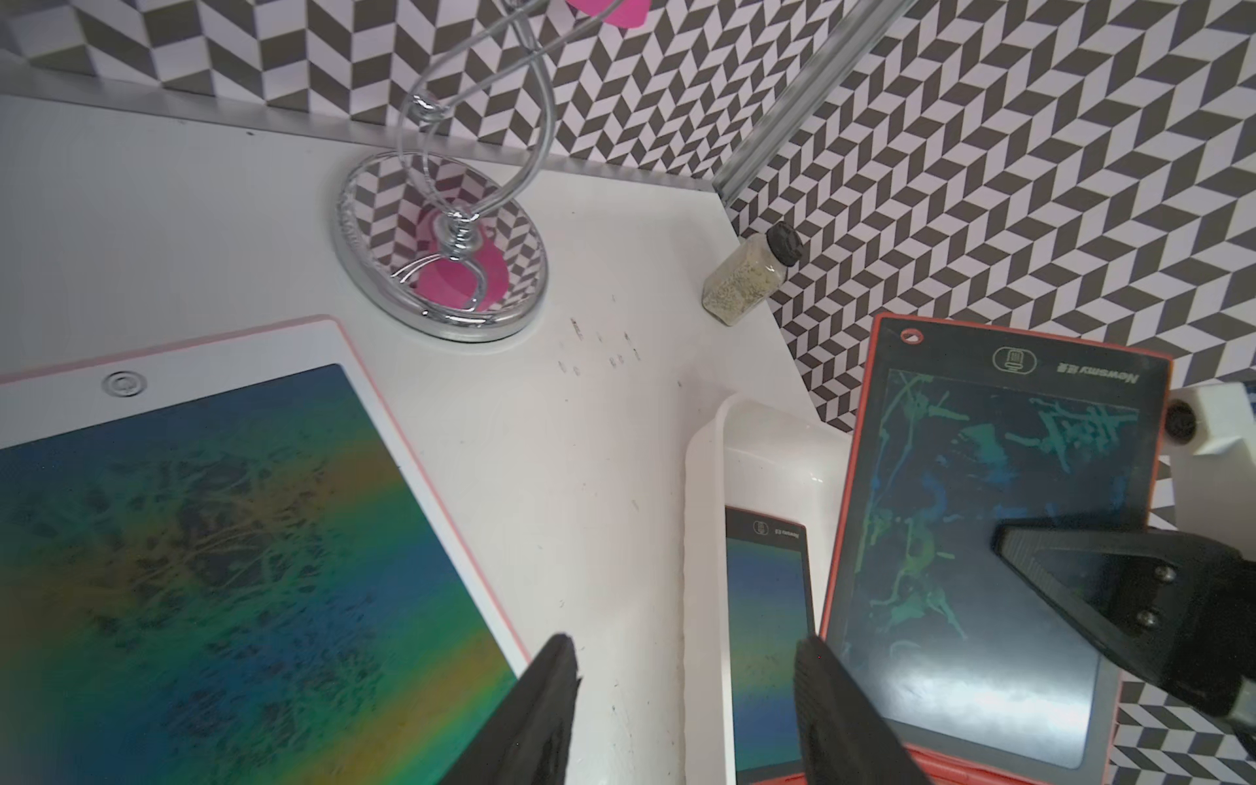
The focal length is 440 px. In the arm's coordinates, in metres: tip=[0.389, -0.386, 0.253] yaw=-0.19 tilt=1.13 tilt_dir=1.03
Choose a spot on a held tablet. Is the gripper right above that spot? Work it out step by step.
Held tablet: at (986, 544)
Where the gripper would land: (428, 686)
Error right in the picture ≈ 0.194 m
Error up in the picture ≈ 0.056 m
Picture right, in the arm's axes = (cos(yaw), sin(yaw)) = (cos(-0.19), sin(-0.19)) = (0.982, -0.189)
Picture up, in the arm's axes = (-sin(yaw), cos(yaw)) = (0.189, 0.982)
Move = error right × picture right + error up × picture up = 0.194 × (0.982, -0.189) + 0.056 × (0.189, 0.982) = (0.201, 0.018) m
Goal = tip + move = (0.389, -0.386) + (0.201, 0.018) = (0.590, -0.368) m
Length of the move = √(0.201² + 0.018²) = 0.202 m
Lined up (within 0.02 m)? 0.202 ≥ 0.02, so no
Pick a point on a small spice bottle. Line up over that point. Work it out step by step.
Small spice bottle: at (747, 279)
Where the gripper would land: (428, 686)
Error right in the picture ≈ 0.218 m
Error up in the picture ≈ 0.363 m
Picture right, in the arm's axes = (cos(yaw), sin(yaw)) = (cos(-0.19), sin(-0.19)) = (0.982, -0.189)
Picture up, in the arm's axes = (-sin(yaw), cos(yaw)) = (0.189, 0.982)
Move = error right × picture right + error up × picture up = 0.218 × (0.982, -0.189) + 0.363 × (0.189, 0.982) = (0.283, 0.315) m
Goal = tip + move = (0.389, -0.386) + (0.283, 0.315) = (0.672, -0.071) m
Length of the move = √(0.283² + 0.315²) = 0.423 m
Lined up to begin with (within 0.02 m)? 0.423 ≥ 0.02, so no
